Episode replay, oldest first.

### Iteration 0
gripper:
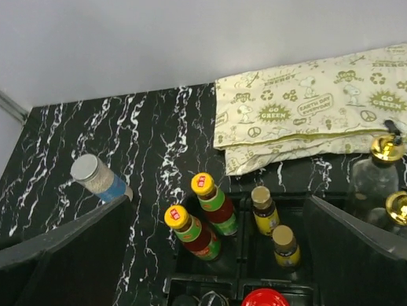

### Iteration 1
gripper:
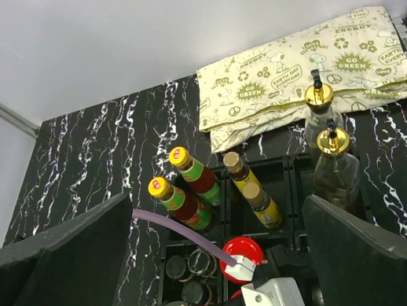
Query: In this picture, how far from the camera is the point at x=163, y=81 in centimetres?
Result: 92.9 centimeters.
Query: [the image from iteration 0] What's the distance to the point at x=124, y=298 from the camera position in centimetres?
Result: 59.0 centimeters.
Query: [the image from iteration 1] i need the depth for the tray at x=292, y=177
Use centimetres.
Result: 54.1 centimeters.
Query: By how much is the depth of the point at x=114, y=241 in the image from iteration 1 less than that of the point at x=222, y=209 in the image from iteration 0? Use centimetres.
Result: 36.9 centimeters.
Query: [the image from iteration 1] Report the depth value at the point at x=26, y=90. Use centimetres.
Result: 95.9 centimeters.
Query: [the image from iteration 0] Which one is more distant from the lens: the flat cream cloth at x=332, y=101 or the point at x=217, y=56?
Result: The point at x=217, y=56.
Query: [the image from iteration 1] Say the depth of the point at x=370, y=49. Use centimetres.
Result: 65.3 centimeters.
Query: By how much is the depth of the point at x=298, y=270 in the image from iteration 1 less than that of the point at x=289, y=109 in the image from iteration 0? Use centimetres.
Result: 35.9 centimeters.
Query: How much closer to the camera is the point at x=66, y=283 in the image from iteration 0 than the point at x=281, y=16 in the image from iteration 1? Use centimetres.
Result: 64.5 centimeters.
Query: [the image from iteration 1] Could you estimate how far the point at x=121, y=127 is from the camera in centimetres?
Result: 91.3 centimeters.
